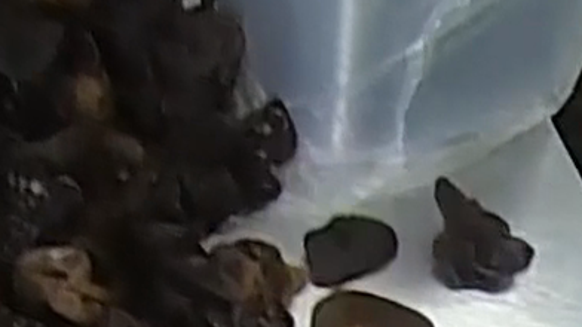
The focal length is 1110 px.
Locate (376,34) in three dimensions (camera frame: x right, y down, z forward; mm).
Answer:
(29, -44, 379)

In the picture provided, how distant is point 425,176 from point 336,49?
87 millimetres

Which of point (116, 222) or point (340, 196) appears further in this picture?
point (340, 196)

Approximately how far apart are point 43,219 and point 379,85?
0.417 ft

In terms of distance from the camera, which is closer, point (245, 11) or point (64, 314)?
point (64, 314)

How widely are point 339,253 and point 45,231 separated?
4.24 inches

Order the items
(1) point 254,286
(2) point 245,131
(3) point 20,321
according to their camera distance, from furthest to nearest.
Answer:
(2) point 245,131
(1) point 254,286
(3) point 20,321

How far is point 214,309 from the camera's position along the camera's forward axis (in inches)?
14.78

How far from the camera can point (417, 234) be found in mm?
444

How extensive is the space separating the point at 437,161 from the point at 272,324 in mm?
111

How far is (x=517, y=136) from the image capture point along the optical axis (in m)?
0.451

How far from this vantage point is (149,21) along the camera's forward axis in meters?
0.418

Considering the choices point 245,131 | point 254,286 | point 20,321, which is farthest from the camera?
point 245,131

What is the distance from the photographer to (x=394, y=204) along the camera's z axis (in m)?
0.439

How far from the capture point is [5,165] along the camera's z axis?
38.3 cm

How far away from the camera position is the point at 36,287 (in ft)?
1.178

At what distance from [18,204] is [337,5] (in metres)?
0.127

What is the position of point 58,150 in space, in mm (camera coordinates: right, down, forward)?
(-81, -4, 385)

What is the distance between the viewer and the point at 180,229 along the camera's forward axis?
0.389 meters

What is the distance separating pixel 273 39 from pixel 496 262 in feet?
0.381

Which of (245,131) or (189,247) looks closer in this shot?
(189,247)

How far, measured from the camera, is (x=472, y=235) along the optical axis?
1.340ft

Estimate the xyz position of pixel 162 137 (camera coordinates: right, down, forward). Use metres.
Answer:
(-0.048, -0.010, 0.416)
